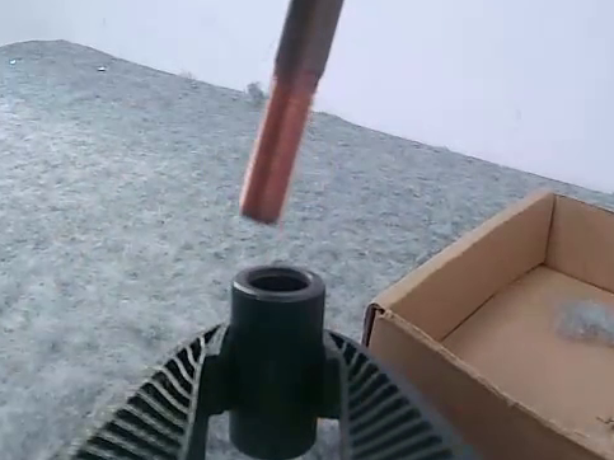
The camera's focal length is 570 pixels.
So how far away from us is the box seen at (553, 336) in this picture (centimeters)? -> 24.1 cm
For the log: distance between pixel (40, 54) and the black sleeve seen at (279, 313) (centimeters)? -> 60.3 cm
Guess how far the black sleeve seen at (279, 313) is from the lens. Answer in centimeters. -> 10.6 cm
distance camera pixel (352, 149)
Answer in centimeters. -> 42.7 cm
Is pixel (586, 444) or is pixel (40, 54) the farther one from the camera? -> pixel (40, 54)
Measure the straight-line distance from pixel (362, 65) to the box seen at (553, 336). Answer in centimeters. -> 28.6 cm
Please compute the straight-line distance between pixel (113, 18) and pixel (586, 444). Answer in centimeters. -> 59.6 cm
